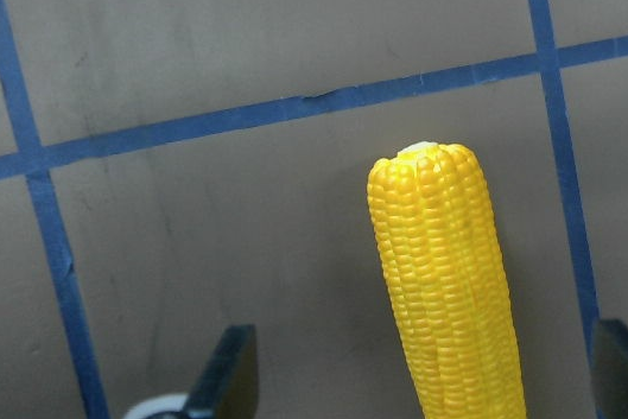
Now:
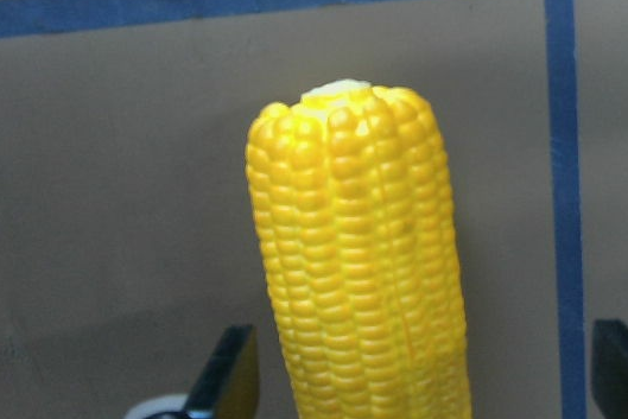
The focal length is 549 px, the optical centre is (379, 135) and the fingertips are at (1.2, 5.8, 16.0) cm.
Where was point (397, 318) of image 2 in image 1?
[465, 280]
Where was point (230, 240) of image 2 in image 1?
[354, 249]
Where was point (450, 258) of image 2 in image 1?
[494, 245]
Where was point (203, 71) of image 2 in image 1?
[333, 144]
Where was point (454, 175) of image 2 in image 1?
[492, 198]
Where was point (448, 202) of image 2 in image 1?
[490, 210]
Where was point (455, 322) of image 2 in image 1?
[501, 286]
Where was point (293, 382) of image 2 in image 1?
[402, 332]
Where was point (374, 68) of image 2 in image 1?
[437, 135]
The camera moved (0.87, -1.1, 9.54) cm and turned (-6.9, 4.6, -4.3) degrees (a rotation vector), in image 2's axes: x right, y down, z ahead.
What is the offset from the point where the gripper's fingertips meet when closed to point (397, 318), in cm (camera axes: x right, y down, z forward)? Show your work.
Match in image 1: (465, 280)
Lens distortion: small
With the camera's turn undone = (465, 280) rotated by (6.9, -4.6, 4.3) degrees = (410, 214)
Shift in y = 214 − 318 = -104 px
Pixels from centre = 214 − 135 = 79 px
Depth = (focal length × move down − pixels from centre × move ahead) / shift = (549 × (-1.1) − 79 × 9.54) / (-104) = (-603.9 − 753.66) / (-104) = -1357.56 / (-104) = 13.1 cm
Right of the camera = (x − centre x) × depth / focal length = (397 − 379) × 13.1 / 549 = 0.4 cm
Down from the camera = (y − centre y) × depth / focal length = (318 − 135) × 13.1 / 549 = 4.4 cm
Offset = (right, down, depth) − fingertips = (0.4, 4.4, 13.1) − (1.2, 5.8, 16.0) = (-0.8, -1.4, -2.9) cm
Between the fingers? maybe
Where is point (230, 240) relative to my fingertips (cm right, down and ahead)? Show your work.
Match in image 1: (354, 249)
Lens distortion: small
With the camera's turn undone = (354, 249) rotated by (6.9, -4.6, 4.3) degrees = (304, 178)
Shift in x = 304 − 230 = 74 px
Pixels from centre = 304 − 379 = -75 px
Depth = (focal length × move right − pixels from centre × move ahead) / shift = (549 × 0.87 − (-75) × 9.54) / 74 = (477.63 − (-715.5)) / 74 = 1193.13 / 74 = 16.1 cm
Right of the camera = (x − centre x) × depth / focal length = (230 − 379) × 16.1 / 549 = -4.4 cm
Down from the camera = (y − centre y) × depth / focal length = (240 − 135) × 16.1 / 549 = 3.1 cm
Offset = (right, down, depth) − fingertips = (-4.4, 3.1, 16.1) − (1.2, 5.8, 16.0) = (-5.6, -2.7, 0.1) cm
Between the fingers? no
